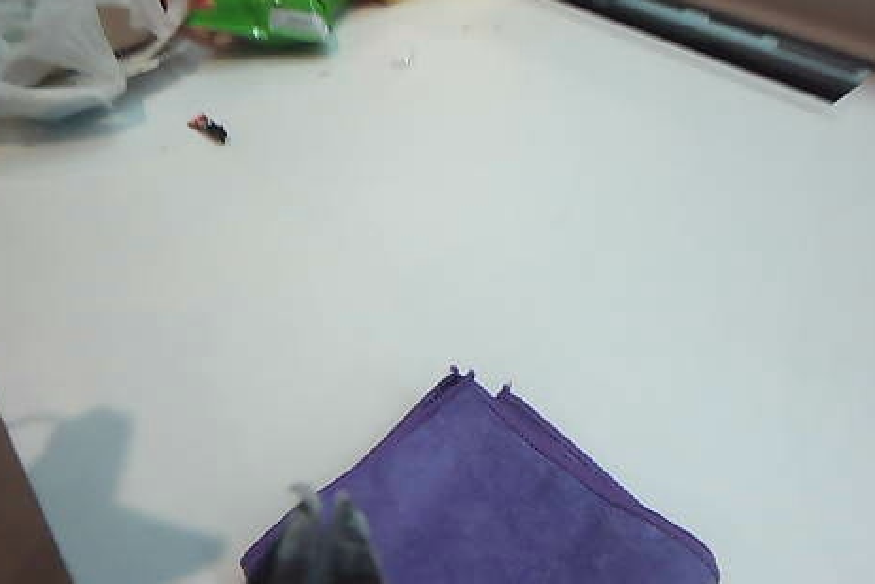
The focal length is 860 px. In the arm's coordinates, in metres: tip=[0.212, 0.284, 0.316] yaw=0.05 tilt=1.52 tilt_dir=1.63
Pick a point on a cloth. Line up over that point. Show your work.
Cloth: at (531, 518)
Where the gripper would land: below the picture
Offset right in the picture ≈ 0.020 m
Offset up in the picture ≈ 0.177 m
Picture right, in the arm's axes = (cos(yaw), sin(yaw)) = (cos(0.05), sin(0.05)) = (0.999, 0.050)
Picture up, in the arm's axes = (-sin(yaw), cos(yaw)) = (-0.050, 0.999)
Move = offset right · picture right + offset up · picture up = 0.020 · (0.999, 0.050) + 0.177 · (-0.050, 0.999) = (0.011, 0.178) m
Target = tip + move = (0.212, 0.284) + (0.011, 0.178) = (0.223, 0.462) m
Length of the move = √(0.011² + 0.178²) = 0.178 m
Already lined up (within 0.02 m)? 0.178 ≥ 0.02, so no
